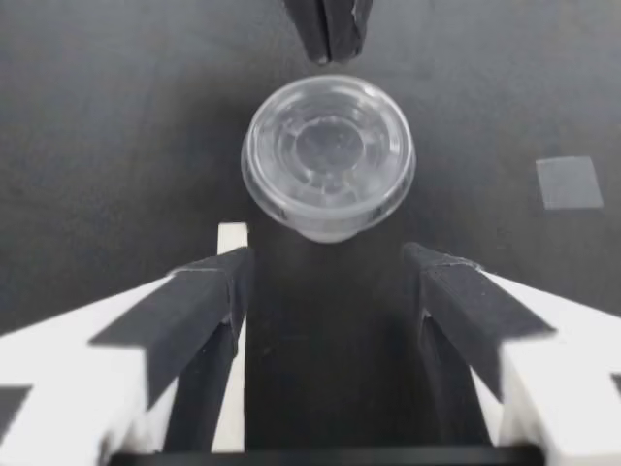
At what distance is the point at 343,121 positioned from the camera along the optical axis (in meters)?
0.164

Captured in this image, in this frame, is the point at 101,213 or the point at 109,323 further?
the point at 101,213

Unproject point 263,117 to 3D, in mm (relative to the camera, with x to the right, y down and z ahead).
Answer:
(-17, -29, 161)

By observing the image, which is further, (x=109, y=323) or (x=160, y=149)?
(x=160, y=149)

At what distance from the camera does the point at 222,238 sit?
18.4 centimetres

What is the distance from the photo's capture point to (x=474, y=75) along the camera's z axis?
0.689 feet

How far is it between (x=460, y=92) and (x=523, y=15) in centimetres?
4.3

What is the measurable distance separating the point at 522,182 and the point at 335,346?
3.09 inches

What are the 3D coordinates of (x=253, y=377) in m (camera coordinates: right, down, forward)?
(-0.021, 0.040, 0.168)

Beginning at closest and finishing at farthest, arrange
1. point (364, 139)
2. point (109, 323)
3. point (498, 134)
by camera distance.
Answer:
point (109, 323), point (364, 139), point (498, 134)

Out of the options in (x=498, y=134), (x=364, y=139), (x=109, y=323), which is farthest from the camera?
(x=498, y=134)

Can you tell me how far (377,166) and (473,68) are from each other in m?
0.075

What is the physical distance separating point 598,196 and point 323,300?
0.300ft

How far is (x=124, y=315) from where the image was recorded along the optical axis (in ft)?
0.264

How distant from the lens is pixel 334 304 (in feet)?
0.581

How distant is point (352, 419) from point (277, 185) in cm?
6.5

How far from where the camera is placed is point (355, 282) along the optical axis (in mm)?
180

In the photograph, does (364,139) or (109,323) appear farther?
(364,139)

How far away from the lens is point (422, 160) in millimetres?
196

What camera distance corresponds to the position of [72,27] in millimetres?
215

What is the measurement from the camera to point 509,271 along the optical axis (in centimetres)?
18.2

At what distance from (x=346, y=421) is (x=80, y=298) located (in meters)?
0.083

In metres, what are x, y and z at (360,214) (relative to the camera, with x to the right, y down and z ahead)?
(0.008, -0.004, 0.153)
